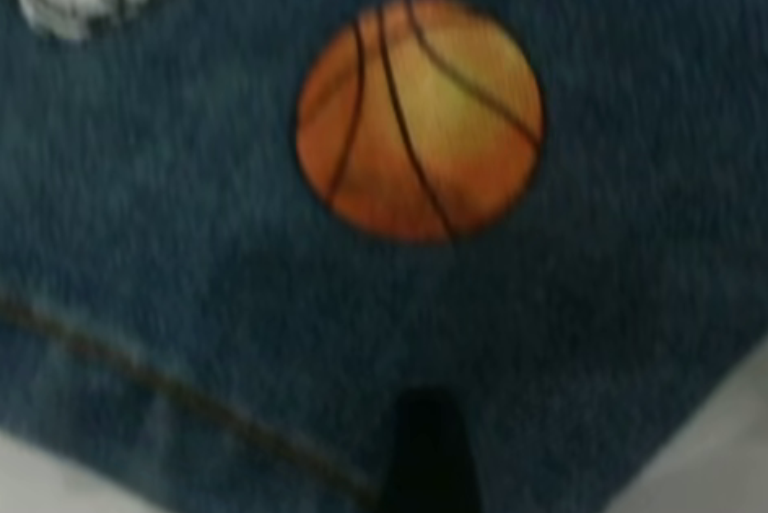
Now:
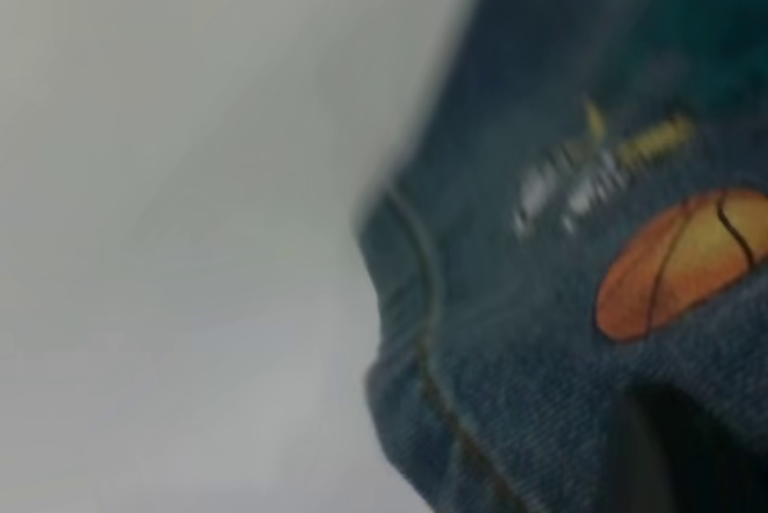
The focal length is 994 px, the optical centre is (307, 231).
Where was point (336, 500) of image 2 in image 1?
out of view
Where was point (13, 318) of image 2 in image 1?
out of view
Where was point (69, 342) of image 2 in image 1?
out of view
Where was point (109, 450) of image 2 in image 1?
out of view
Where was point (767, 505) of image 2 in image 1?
on the gripper
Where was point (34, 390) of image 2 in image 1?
out of view
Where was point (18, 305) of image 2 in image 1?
out of view
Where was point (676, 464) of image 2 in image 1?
on the gripper
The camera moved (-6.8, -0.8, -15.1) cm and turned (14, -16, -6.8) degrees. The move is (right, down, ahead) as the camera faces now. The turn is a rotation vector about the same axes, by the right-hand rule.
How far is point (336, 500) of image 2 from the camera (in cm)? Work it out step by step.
In image 1: out of view, so can't triangulate
Depth by eye ≈ 27.3 cm
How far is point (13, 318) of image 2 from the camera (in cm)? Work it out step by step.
In image 1: out of view, so can't triangulate
Depth by eye ≈ 29.4 cm
